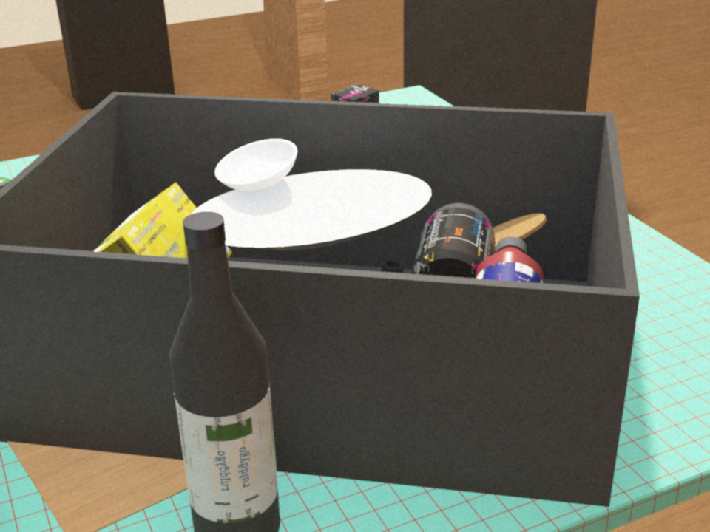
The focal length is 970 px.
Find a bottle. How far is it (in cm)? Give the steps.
Position in the image: (222, 394)
Opposite edges: (172, 377), (268, 369)
Span in the image = √((268 − 172)² + (377 − 369)²) = 96 px
Real span ≈ 7.4 cm
Distance = focal length × real span / span in the image = 970 × 7.4 / 96 = 74.8 cm
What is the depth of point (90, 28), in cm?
414.8
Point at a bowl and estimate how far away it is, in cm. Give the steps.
Position in the image: (257, 165)
Opposite edges: (218, 177), (296, 155)
Span in the image = √((296 − 218)² + (177 − 155)²) = 81 px
Real span ≈ 9.2 cm
Distance = focal length × real span / span in the image = 970 × 9.2 / 81 = 110.2 cm
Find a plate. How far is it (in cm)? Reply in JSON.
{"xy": [317, 208], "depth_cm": 105.8}
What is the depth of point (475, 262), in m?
0.943
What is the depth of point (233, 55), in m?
4.935
